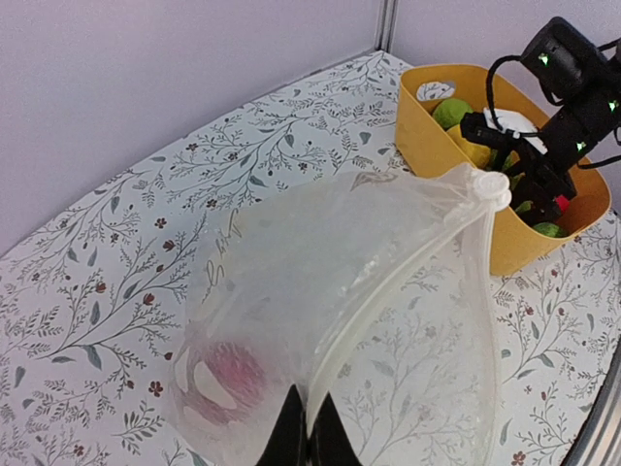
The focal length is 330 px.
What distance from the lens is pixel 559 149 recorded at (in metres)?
0.27

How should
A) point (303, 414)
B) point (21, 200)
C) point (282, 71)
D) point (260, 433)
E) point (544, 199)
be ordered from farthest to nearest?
point (282, 71) → point (21, 200) → point (544, 199) → point (260, 433) → point (303, 414)

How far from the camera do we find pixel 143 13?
338 mm

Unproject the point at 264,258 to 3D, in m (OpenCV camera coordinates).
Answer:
(-0.050, 0.035, 0.381)

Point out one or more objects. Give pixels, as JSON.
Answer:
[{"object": "zipper", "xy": [388, 282]}, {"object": "bag", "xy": [320, 243]}]

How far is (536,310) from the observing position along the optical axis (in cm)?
34.1

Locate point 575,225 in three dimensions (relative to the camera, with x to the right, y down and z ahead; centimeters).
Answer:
(35.3, -0.4, 33.7)

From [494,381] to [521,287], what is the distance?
0.14 meters

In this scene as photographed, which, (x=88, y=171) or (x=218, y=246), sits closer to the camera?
(x=218, y=246)

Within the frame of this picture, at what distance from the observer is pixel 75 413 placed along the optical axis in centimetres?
26.9

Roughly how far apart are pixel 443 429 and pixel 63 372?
0.43m

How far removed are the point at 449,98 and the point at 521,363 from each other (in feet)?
1.34

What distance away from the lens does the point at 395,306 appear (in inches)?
13.53

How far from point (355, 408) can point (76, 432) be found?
30.9cm

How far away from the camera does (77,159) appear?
1.327 feet

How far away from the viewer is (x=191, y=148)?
49.0 centimetres

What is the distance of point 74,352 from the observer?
30.8 centimetres

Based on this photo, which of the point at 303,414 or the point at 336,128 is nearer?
the point at 303,414
